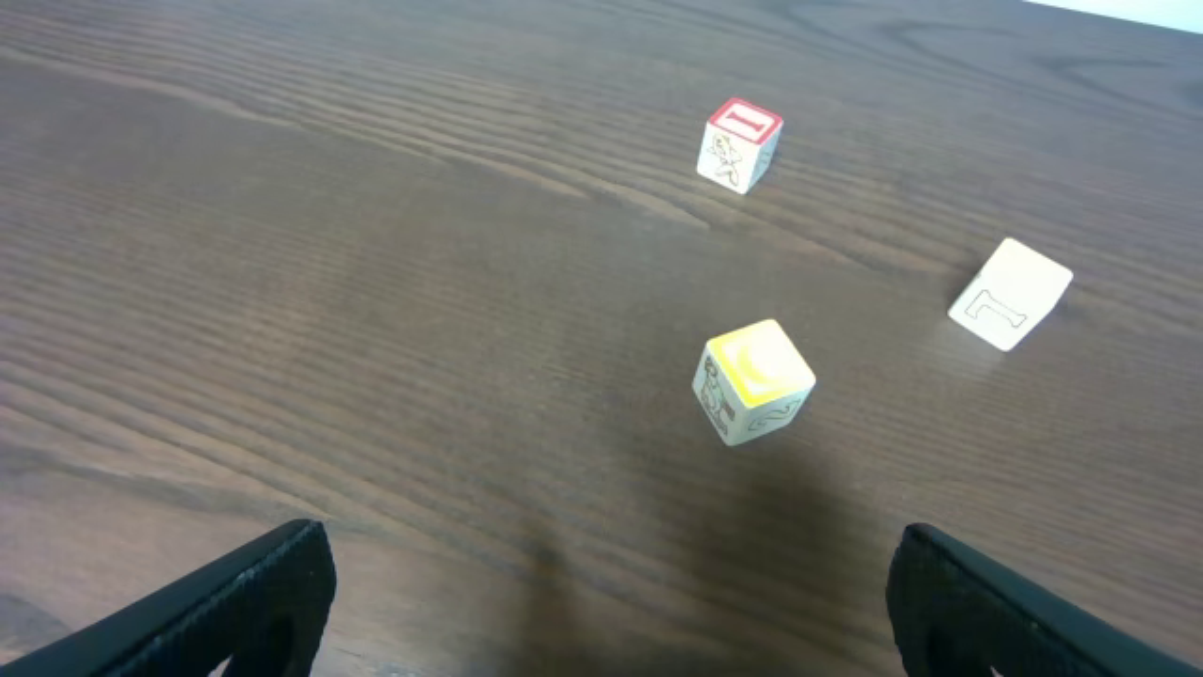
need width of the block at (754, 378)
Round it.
The estimated width of the block at (754, 378) is 0.04 m.

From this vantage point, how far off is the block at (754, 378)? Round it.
The camera is separated from the block at (754, 378) by 0.21 m.

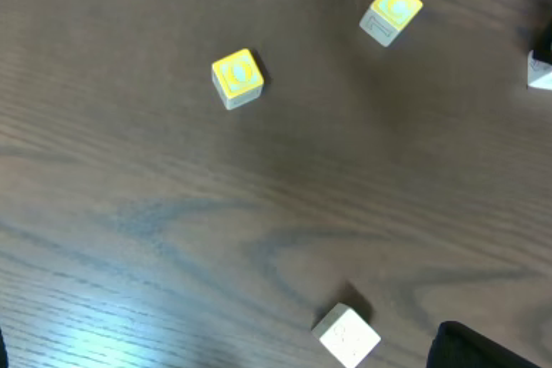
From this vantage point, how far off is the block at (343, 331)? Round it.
The camera is separated from the block at (343, 331) by 0.31 m.

